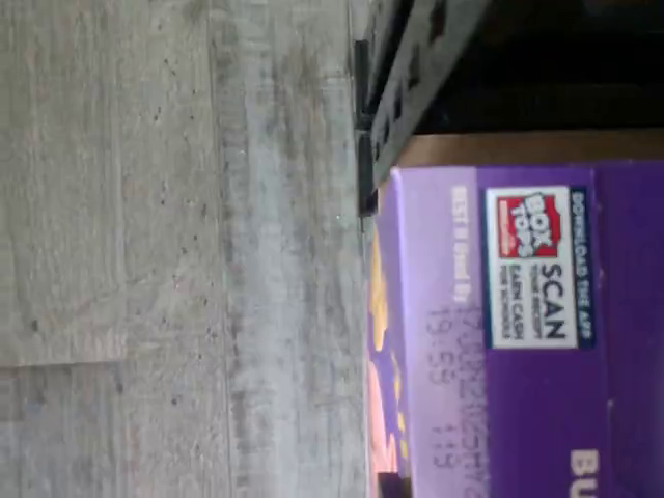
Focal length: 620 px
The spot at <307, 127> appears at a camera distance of 39 cm.
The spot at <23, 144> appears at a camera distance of 38 cm.
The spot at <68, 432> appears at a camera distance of 37 cm.
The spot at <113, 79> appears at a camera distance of 38 cm.
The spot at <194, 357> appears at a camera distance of 38 cm.
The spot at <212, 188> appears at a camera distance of 38 cm.
